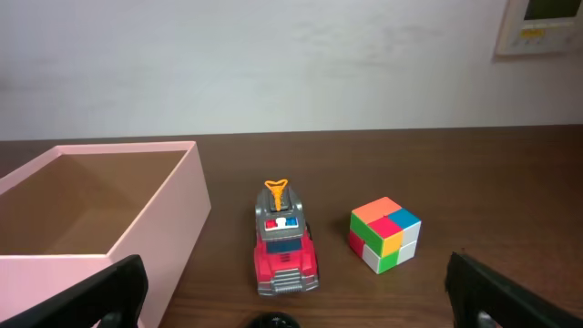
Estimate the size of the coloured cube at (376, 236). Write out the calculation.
True size ≈ 7.3 cm
Edges: (352, 248), (415, 217)
Size in pixels = √((415 - 352)² + (248 - 217)²) = 70 px
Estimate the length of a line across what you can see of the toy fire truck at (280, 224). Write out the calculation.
True size ≈ 10.8 cm
Edges: (276, 182), (289, 292)
Size in pixels = √((289 - 276)² + (292 - 182)²) = 111 px
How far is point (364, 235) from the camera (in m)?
0.299
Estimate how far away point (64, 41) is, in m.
0.571
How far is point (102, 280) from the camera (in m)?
0.075
